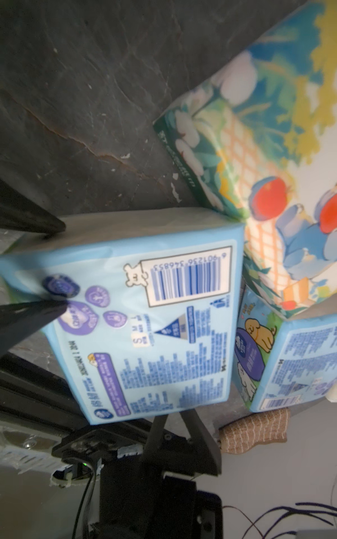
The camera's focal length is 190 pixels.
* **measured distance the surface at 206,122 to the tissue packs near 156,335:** 0.094 m
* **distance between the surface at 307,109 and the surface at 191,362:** 0.126 m
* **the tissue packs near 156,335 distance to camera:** 0.100 m
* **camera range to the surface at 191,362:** 0.113 m
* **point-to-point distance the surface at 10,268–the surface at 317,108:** 0.124 m
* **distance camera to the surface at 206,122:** 0.064 m
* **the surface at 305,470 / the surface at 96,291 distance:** 0.588 m
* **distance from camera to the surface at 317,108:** 0.067 m
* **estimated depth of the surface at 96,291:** 0.084 m
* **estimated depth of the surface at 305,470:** 0.388 m
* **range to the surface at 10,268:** 0.077 m
